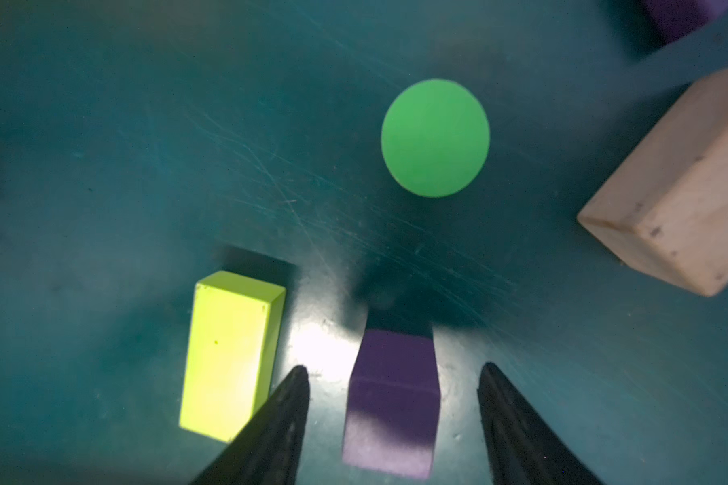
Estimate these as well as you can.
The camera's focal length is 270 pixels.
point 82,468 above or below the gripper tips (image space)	below
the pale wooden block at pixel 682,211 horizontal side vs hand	right
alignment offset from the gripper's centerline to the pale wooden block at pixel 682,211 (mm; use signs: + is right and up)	(79, 59)
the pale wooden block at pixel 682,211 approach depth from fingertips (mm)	6
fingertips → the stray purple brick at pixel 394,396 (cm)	1.0
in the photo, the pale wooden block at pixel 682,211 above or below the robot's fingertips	above
